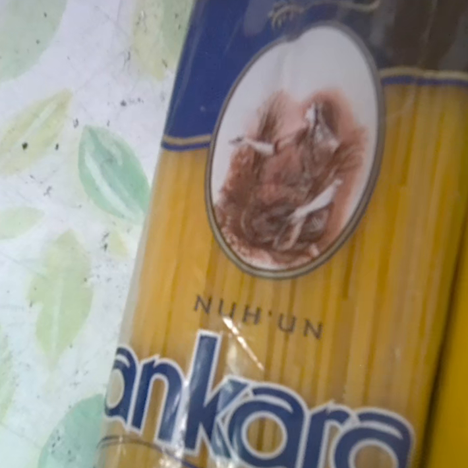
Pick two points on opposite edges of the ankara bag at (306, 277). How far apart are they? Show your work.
Real size ≈ 7.3 cm
Edges: (139, 249), (450, 302)
Size in pixels = sqrt((450 - 139)^2 + (302 - 249)^2) = 315 px
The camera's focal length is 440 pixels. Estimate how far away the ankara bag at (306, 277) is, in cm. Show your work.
Distance = focal length * real size / size in pixels = 440 * 7.3 / 315 = 10.2 cm
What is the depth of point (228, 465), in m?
0.092
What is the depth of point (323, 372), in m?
0.092
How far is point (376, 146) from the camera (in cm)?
9.6
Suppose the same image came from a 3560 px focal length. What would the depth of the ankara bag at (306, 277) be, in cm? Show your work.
Distance = focal length * real size / size in pixels = 3560 * 7.3 / 315 = 82.5 cm
